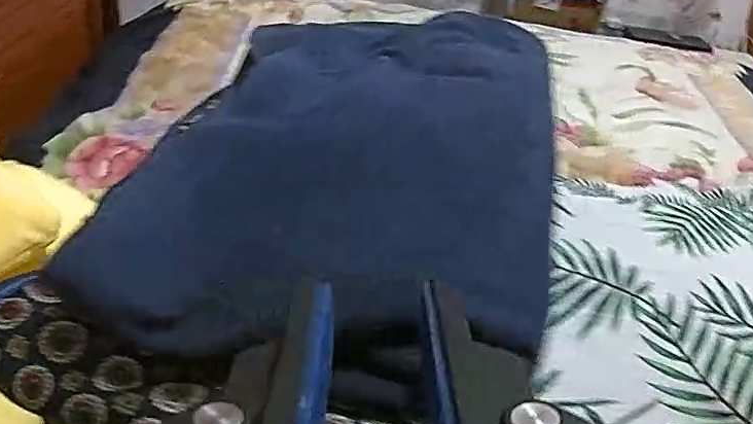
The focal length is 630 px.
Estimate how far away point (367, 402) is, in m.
0.16
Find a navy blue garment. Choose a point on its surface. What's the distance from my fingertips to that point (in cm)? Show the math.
Where the fingertips would meet: at (377, 297), depth: about 13.1 cm
Navy blue garment: at (374, 161), depth: about 23.5 cm
Ahead = object depth - fingertip depth = 23.5 - 13.1 = 10.4 cm
Right of the fingertips: about -0.1 cm
Down from the fingertips: about -2.4 cm
Distance = sqrt(ahead^2 + right^2 + down^2) = sqrt(10.4^2 + (-0.1)^2 + (-2.4)^2) = 10.7 cm
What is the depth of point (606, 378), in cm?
25.8
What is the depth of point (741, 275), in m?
0.32
